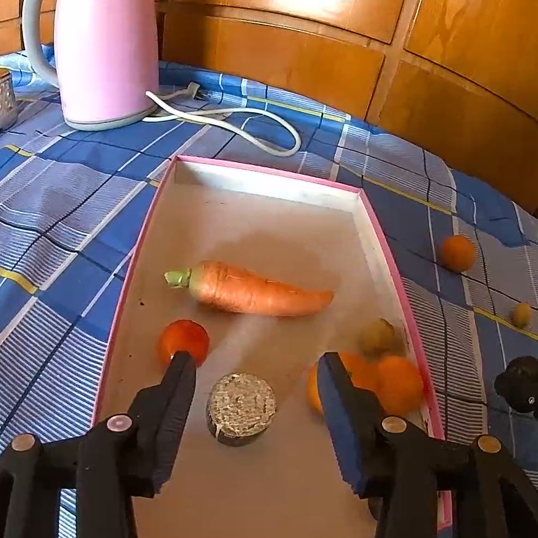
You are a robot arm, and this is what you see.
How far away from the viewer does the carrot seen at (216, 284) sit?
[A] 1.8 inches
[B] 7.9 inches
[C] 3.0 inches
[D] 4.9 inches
B
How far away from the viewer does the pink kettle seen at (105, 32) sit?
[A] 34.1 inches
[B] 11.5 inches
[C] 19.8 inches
B
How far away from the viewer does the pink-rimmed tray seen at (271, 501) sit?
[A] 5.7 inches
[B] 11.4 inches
A
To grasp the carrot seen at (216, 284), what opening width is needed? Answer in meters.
0.026 meters
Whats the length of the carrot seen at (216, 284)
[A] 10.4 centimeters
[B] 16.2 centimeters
A
